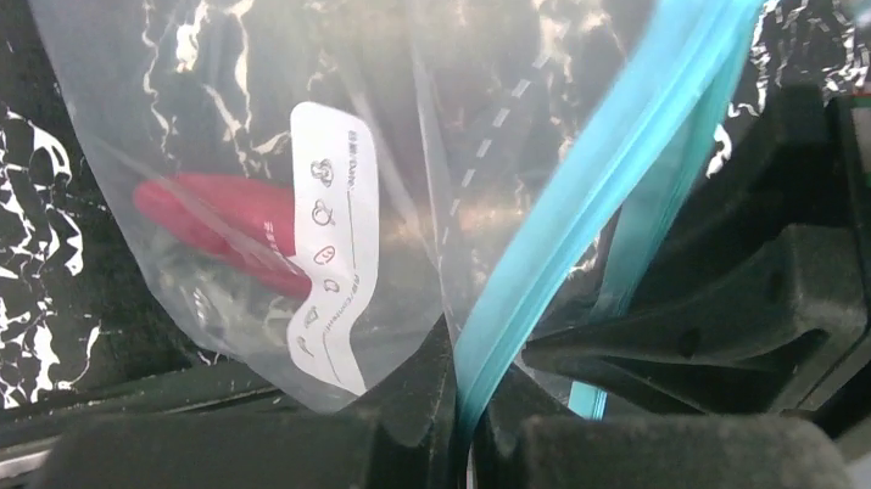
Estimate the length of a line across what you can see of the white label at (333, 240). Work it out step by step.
Actual size: about 16.3 cm
Opposite edges: (331, 383), (336, 109)
Size in the image = sqrt((336 - 331)^2 + (383 - 109)^2) = 274 px
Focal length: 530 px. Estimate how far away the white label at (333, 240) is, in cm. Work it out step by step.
Distance from the camera = focal length * actual size / size in the image = 530 * 16.3 / 274 = 31.5 cm
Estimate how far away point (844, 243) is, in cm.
10.2
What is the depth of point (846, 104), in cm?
11.7
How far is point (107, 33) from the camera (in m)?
0.264
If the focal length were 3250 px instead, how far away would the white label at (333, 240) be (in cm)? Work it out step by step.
Distance from the camera = focal length * actual size / size in the image = 3250 * 16.3 / 274 = 193.3 cm
